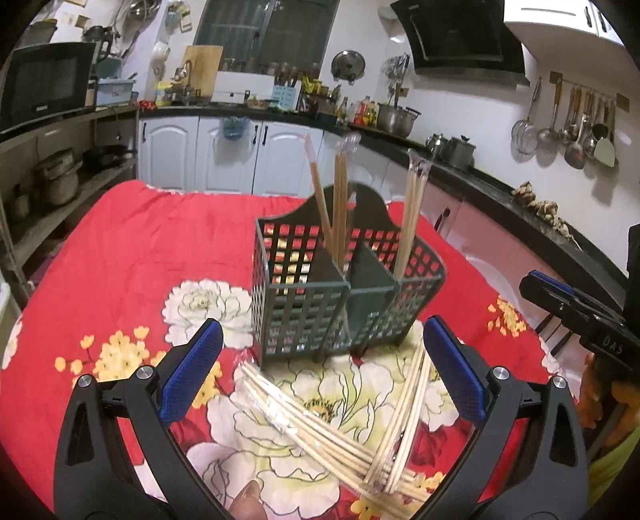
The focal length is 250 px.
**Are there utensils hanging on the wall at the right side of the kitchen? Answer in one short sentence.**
Yes, several utensils hang from a rail on the wall.

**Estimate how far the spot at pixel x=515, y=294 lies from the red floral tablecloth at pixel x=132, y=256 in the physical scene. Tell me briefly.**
Roughly 700 mm in a straight line.

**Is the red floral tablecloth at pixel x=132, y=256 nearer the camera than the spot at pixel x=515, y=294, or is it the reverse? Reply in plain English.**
The red floral tablecloth at pixel x=132, y=256, by the look of it.

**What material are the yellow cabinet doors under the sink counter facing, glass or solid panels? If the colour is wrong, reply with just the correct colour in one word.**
White

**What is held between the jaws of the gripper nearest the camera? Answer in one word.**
Nothing

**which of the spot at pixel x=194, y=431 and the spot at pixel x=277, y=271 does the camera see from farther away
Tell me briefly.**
The spot at pixel x=277, y=271, I'd say.

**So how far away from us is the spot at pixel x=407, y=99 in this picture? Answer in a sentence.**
I'd say 1488 mm.

